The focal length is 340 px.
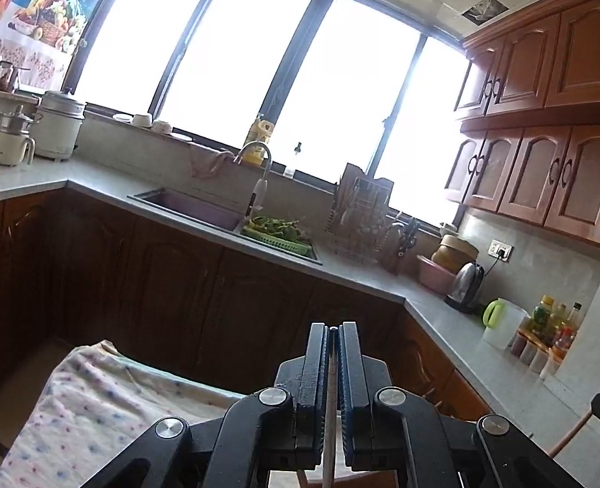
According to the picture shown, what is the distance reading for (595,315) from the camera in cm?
68.6

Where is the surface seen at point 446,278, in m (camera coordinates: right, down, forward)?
(0.697, 0.168, 1.505)

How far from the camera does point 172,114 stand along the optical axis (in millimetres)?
1767

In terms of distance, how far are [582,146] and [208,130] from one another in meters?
1.813

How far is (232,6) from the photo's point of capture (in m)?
1.642

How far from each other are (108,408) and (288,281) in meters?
0.901

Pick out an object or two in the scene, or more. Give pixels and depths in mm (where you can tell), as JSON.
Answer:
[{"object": "thin metal chopstick", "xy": [327, 478]}, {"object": "floral cloth", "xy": [90, 413], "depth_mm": 325}]

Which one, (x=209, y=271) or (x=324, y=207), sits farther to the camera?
(x=324, y=207)

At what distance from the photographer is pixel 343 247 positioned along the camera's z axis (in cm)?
164.1

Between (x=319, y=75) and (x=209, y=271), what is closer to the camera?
(x=209, y=271)

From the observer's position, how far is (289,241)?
1.322 meters

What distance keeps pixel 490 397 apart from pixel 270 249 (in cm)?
88.1

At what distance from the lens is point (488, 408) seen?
25.22 inches

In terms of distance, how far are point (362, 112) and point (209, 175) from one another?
0.948m

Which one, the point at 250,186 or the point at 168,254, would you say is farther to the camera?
the point at 250,186

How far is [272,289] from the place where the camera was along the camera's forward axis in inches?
48.22

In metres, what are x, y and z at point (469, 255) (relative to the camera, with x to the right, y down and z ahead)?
(0.829, 0.058, 1.508)

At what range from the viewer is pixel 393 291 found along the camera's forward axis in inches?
50.97
